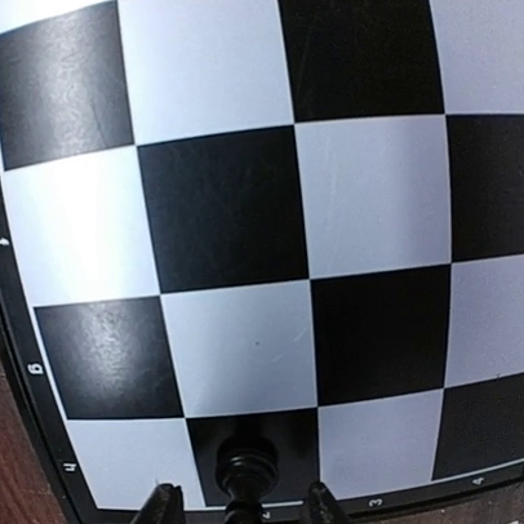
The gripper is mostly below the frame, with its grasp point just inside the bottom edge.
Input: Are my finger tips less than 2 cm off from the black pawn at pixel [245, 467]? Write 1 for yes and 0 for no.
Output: 1
